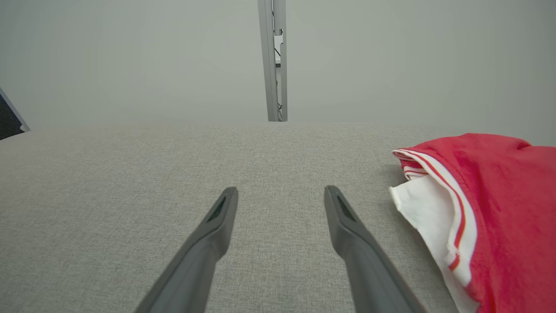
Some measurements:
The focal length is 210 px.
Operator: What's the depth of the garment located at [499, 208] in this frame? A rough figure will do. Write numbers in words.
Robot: One hundred fifty-five millimetres
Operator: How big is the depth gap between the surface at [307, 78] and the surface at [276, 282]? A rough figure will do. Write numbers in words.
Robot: Four hundred seventy-seven millimetres
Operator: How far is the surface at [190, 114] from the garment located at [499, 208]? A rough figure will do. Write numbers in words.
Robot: Seven hundred seventy millimetres
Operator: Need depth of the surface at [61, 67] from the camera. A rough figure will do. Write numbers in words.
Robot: Six hundred sixty-nine millimetres
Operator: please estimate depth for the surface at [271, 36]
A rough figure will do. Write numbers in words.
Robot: Five hundred eighty-three millimetres
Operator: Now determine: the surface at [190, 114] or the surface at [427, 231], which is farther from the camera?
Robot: The surface at [190, 114]
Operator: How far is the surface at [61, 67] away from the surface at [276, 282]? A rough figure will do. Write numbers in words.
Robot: Nine hundred seventy-two millimetres
